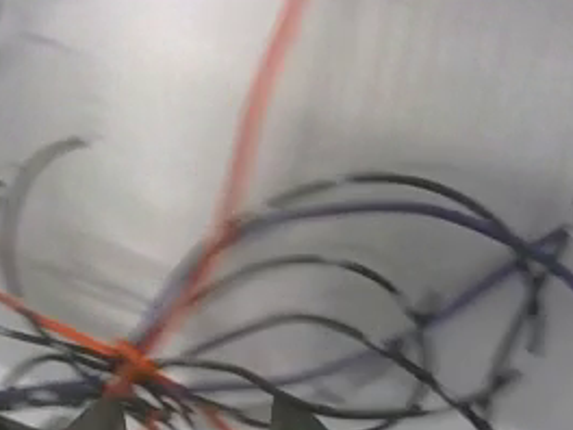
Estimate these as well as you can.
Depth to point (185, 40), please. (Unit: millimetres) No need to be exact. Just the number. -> 163
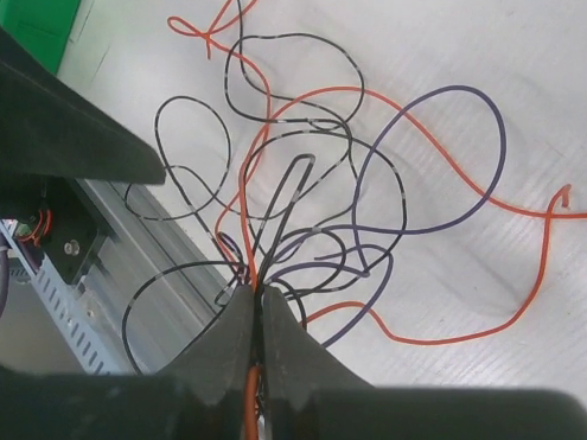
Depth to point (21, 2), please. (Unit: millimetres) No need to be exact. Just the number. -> 346
